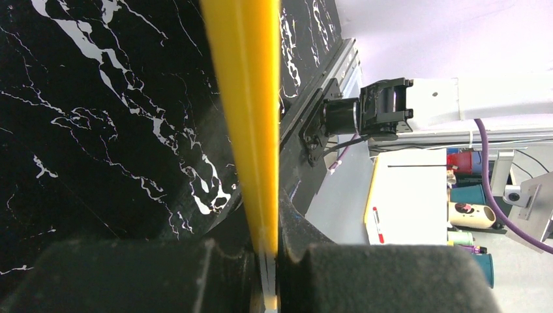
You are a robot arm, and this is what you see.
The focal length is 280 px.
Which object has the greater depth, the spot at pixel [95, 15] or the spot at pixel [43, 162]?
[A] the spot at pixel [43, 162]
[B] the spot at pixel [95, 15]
[B]
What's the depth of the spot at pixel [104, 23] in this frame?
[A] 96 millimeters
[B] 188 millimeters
[B]
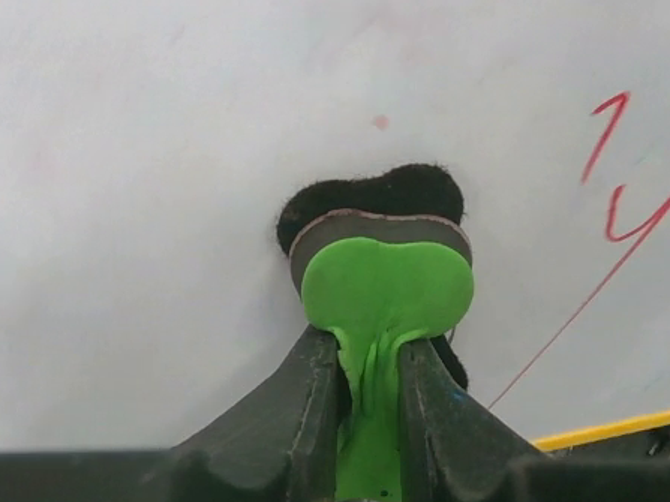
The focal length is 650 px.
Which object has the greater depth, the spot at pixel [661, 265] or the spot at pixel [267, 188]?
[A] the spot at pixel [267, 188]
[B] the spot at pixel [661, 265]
[B]
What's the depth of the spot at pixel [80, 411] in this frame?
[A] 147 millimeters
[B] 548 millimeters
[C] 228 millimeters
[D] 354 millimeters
[A]
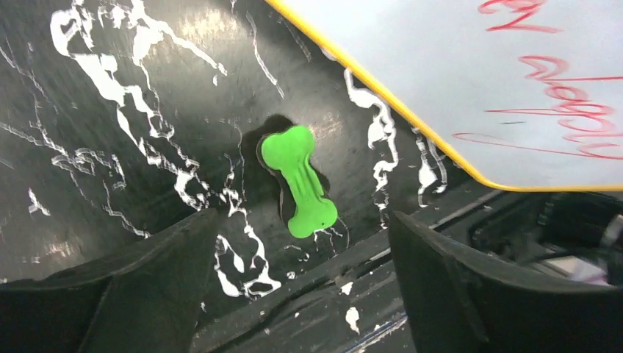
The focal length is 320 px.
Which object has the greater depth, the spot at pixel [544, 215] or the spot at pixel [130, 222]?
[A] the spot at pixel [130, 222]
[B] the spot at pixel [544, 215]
[B]
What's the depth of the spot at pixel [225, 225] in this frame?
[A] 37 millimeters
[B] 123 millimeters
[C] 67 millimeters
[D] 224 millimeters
[D]
